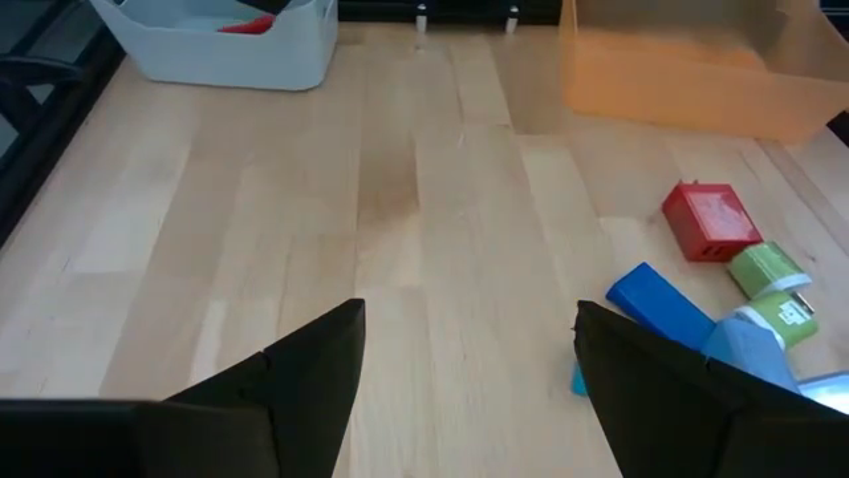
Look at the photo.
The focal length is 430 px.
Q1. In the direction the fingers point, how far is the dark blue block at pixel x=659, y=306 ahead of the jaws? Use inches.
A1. The dark blue block at pixel x=659, y=306 is 5.9 in ahead.

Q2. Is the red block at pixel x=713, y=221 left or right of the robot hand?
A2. Right, as far as I can tell.

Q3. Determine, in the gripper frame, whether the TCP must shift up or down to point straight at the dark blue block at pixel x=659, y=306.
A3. To aim directly at the dark blue block at pixel x=659, y=306, the end effector must shift, in its own frame, down.

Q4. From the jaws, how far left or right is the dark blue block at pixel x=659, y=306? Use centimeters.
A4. Around 13.9 cm to the right.

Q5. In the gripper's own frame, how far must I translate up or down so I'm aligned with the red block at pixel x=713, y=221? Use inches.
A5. The up/down offset of the red block at pixel x=713, y=221 from the tool axis, in the tool frame, is 1.4 in down.

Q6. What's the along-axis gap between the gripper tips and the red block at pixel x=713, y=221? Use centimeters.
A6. It's 19.9 cm.

